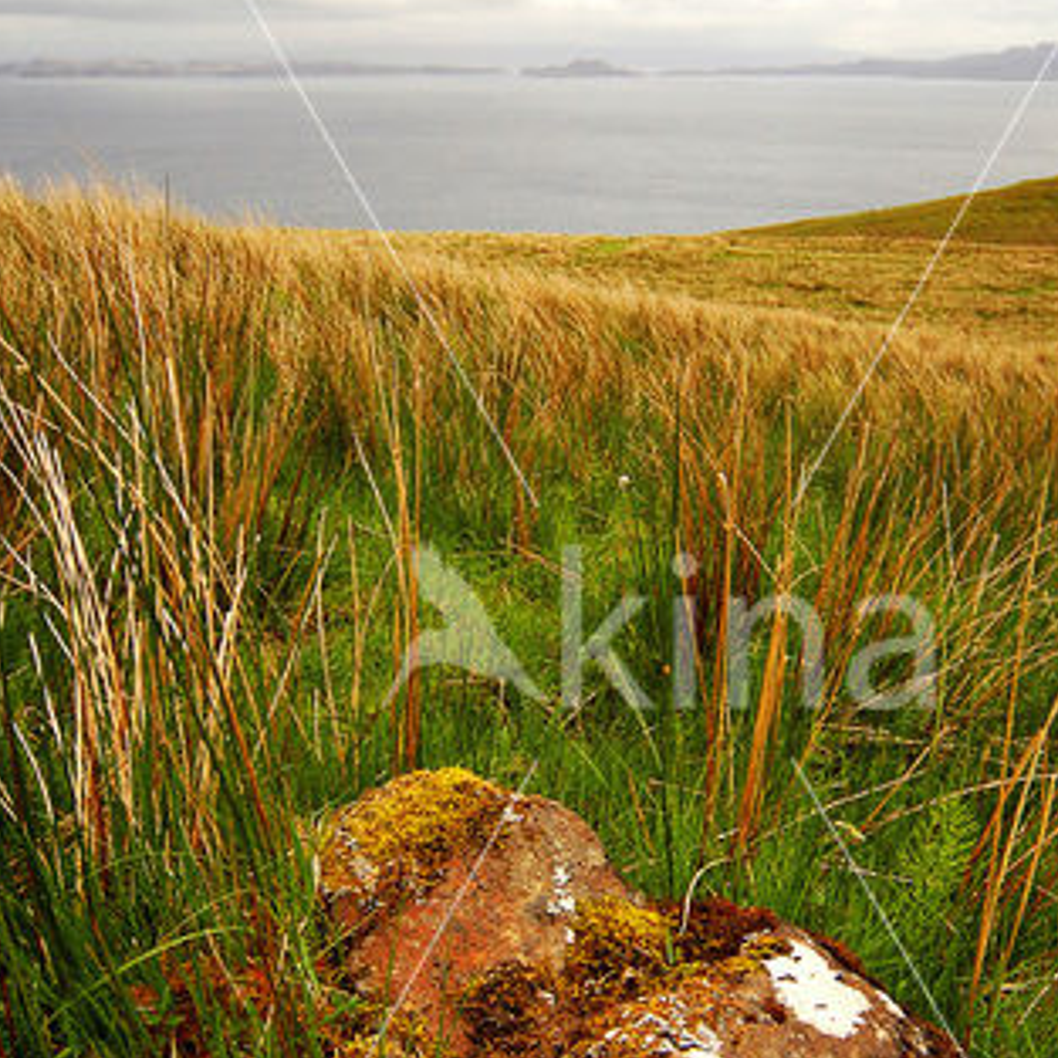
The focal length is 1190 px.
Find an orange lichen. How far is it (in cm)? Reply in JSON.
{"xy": [407, 829], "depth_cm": 95.0}
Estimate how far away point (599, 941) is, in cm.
90.6
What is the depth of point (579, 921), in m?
0.920
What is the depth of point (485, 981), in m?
0.854
